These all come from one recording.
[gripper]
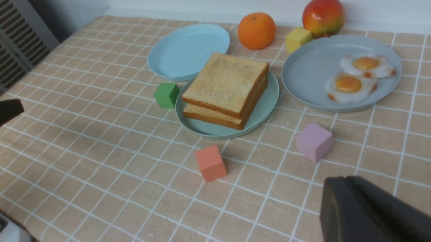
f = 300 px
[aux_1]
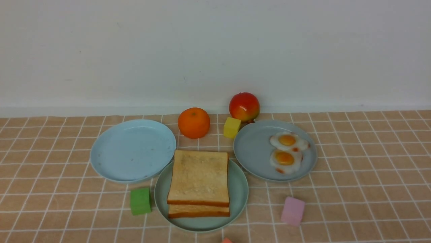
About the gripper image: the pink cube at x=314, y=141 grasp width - 0.048 m
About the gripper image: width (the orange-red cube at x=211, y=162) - 0.035 m
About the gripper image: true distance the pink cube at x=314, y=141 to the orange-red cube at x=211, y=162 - 0.143 m
